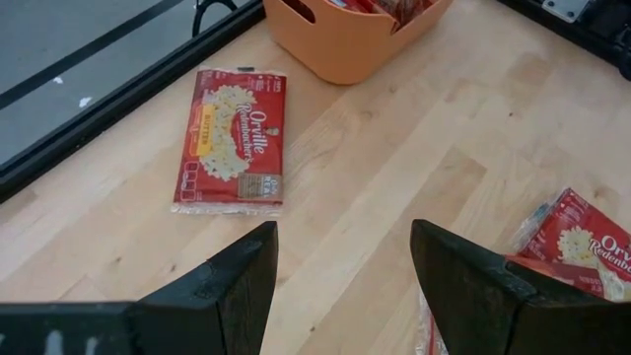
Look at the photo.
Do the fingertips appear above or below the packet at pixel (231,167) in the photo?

below

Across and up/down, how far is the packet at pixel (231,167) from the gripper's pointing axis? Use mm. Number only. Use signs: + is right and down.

[-99, 42]

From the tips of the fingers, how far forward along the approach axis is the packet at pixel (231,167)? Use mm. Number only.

211

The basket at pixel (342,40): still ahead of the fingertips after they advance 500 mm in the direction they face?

no

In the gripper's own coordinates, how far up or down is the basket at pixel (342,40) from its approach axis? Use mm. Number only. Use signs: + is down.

-78

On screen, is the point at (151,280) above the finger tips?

no

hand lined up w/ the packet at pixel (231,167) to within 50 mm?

no

